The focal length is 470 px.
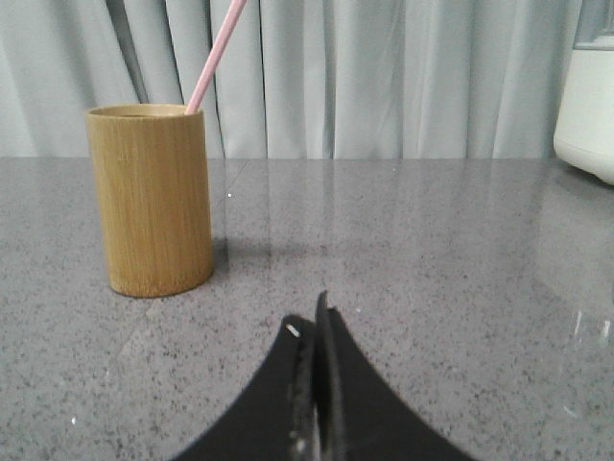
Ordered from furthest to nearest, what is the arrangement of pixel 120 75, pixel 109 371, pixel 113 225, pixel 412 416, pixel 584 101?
1. pixel 120 75
2. pixel 584 101
3. pixel 113 225
4. pixel 109 371
5. pixel 412 416

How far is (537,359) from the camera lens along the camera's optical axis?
0.277 meters

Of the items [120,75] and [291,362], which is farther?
[120,75]

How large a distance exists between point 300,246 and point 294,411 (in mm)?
363

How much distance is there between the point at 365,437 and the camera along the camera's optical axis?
0.066m

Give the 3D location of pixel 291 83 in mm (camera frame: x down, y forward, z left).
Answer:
(-211, 733, 20)

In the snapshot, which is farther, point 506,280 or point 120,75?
point 120,75

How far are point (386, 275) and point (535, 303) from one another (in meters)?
0.108

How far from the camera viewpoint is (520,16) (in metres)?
0.670

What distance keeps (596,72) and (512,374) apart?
1.546ft

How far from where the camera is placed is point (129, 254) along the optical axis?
337 mm

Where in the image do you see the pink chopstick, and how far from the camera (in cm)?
[216,57], 32.8 cm

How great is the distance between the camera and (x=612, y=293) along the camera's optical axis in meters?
0.349

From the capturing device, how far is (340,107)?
29.19 inches

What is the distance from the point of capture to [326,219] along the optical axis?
0.502 m

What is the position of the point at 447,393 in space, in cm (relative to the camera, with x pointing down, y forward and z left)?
(9.1, 25.0, -7.6)

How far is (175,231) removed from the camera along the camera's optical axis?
338 mm

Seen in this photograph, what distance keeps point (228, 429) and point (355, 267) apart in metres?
0.330
